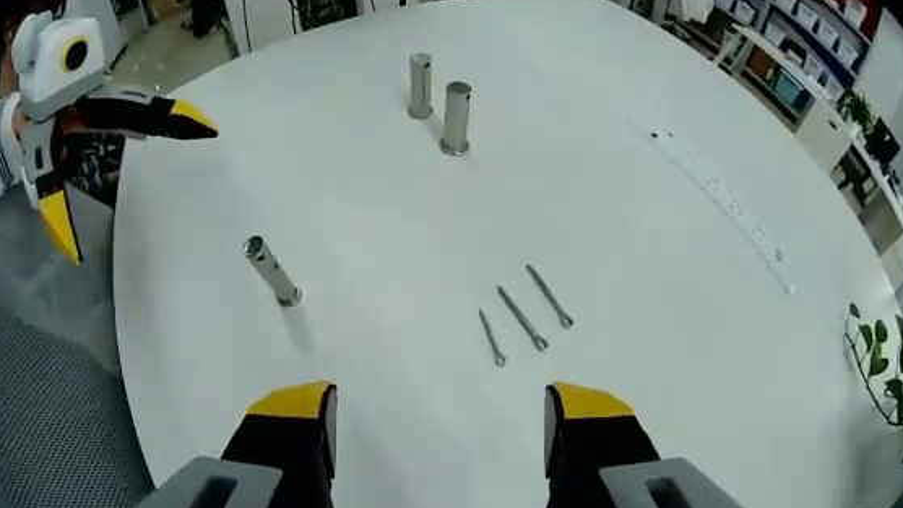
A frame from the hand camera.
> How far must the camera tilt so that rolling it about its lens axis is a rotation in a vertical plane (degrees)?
58 degrees.
